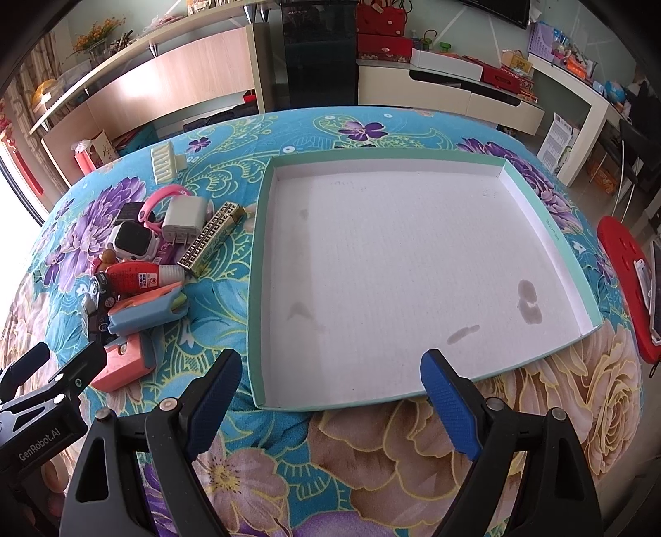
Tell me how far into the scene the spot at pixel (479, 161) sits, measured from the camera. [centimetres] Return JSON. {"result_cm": 24.3}
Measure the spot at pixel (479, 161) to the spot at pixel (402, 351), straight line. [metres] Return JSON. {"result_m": 0.251}
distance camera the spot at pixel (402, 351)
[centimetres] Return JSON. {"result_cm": 16.2}
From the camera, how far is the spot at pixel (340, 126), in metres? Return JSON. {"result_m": 0.310}
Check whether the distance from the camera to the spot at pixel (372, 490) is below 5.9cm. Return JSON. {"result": false}
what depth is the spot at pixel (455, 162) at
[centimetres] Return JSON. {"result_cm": 24.7}
